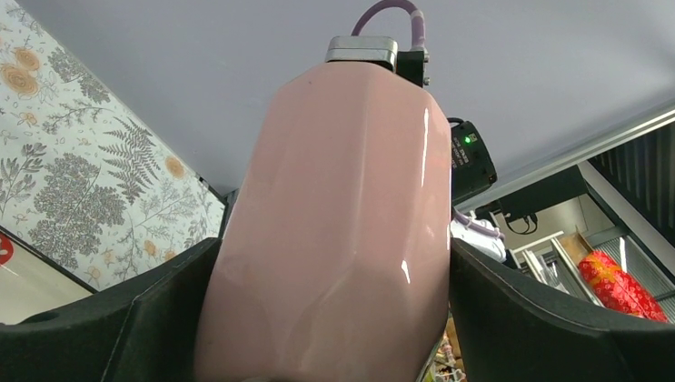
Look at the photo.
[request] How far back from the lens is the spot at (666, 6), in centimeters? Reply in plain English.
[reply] The spot at (666, 6) appears at a camera distance of 65.3 centimeters.
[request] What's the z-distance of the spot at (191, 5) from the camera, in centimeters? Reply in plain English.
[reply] The camera sees the spot at (191, 5) at a depth of 59.2 centimeters.
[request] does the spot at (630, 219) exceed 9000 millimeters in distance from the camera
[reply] no
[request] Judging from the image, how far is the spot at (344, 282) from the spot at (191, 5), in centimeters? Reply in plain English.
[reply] Taking depth into account, the spot at (344, 282) and the spot at (191, 5) are 62.9 centimeters apart.
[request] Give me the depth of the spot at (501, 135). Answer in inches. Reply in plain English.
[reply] From the viewpoint of this photo, the spot at (501, 135) is 31.1 inches away.
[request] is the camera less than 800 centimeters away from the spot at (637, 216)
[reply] yes
